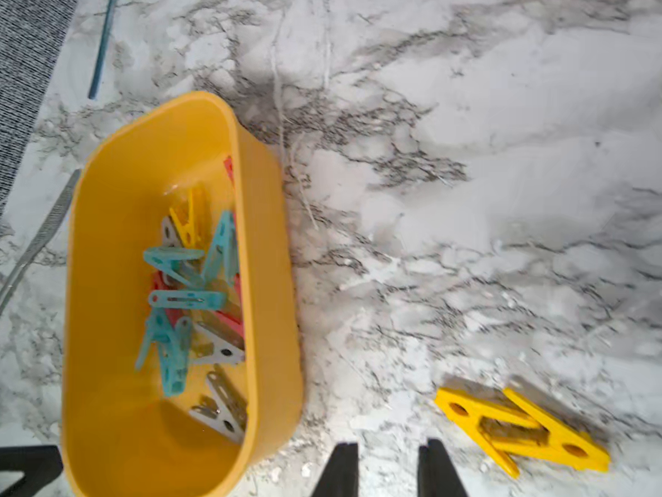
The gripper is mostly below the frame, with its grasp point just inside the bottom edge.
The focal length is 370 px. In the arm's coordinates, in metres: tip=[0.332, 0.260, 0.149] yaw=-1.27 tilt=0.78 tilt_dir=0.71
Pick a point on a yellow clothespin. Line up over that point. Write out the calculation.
Yellow clothespin: pixel (565, 447)
Going straight down, the gripper lands at: (470, 404)
Offset right in the image ≈ 0.046 m
Offset up in the image ≈ -0.017 m
Image right, in the arm's axes = (cos(yaw), sin(yaw)) = (cos(-1.27), sin(-1.27)) = (0.296, -0.955)
Image up, in the arm's axes = (-sin(yaw), cos(yaw)) = (0.955, 0.296)
Move = offset right · image right + offset up · image up = 0.046 · (0.296, -0.955) + (-0.017) · (0.955, 0.296) = (-0.003, -0.049) m
New position = tip + move = (0.332, 0.260) + (-0.003, -0.049) = (0.329, 0.211) m
Length of the move = √((-0.003)² + (-0.049)²) = 0.049 m
Lined up before the move (within 0.02 m)? 0.049 ≥ 0.02, so no
